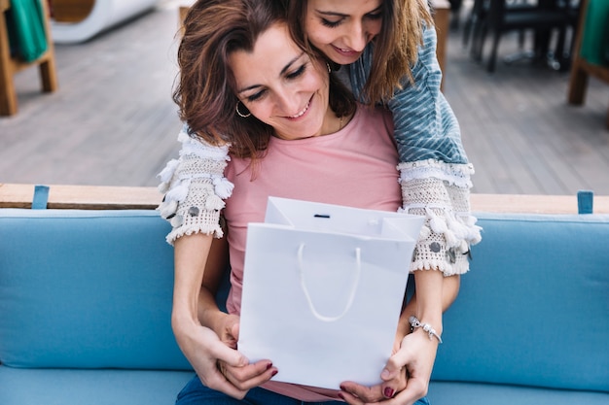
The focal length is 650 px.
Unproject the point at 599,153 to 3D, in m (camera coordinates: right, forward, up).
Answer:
(1.68, 3.72, 0.28)

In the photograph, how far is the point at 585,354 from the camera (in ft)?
4.59

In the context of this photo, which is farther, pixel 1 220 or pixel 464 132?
pixel 464 132

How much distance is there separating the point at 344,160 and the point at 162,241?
45 cm

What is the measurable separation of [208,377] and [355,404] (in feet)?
0.83

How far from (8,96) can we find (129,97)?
83cm

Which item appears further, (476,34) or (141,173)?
(476,34)

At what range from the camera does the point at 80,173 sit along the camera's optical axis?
344cm

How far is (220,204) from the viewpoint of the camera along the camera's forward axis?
1.22m

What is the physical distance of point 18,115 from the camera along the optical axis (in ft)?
14.2

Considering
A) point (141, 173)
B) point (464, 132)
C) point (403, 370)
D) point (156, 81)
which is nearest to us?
point (403, 370)

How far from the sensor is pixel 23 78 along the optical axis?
204 inches

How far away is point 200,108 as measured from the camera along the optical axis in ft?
3.71

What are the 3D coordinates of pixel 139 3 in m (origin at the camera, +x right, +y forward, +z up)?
(-1.88, 7.43, 2.27)

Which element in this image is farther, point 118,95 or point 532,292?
point 118,95

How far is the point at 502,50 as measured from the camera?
20.6ft

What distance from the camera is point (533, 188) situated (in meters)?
3.30

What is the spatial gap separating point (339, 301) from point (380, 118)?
49cm

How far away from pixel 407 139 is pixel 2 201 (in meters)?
0.96

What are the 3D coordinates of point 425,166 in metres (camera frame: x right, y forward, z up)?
(0.22, 1.18, 0.07)

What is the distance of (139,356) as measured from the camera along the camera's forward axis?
4.83ft

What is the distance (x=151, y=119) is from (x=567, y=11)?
3.48 m

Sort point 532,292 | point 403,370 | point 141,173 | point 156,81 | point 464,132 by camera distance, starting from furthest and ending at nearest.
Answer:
point 156,81, point 464,132, point 141,173, point 532,292, point 403,370
